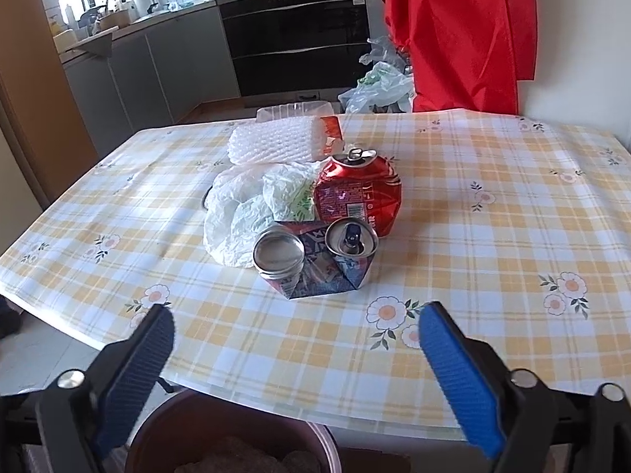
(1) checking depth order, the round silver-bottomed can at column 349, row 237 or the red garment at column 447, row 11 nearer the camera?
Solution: The round silver-bottomed can
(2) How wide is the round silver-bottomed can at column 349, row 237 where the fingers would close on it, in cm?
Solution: 5.5 cm
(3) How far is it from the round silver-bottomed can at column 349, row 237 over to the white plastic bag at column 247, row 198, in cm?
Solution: 14.2 cm
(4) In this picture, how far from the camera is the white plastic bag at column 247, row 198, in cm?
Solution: 42.9 cm
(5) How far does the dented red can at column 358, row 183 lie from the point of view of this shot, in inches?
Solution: 15.1 in
